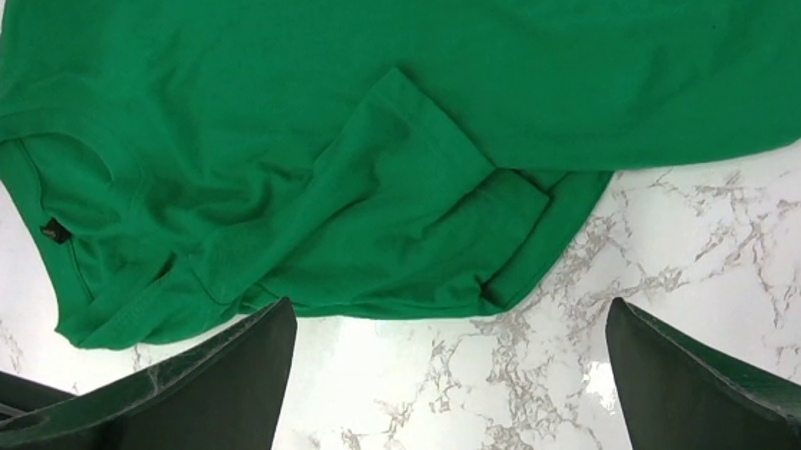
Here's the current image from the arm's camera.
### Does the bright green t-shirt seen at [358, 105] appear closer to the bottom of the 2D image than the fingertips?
no

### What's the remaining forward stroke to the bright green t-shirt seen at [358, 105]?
approx. 20.1 centimetres

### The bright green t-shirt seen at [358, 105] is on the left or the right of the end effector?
left

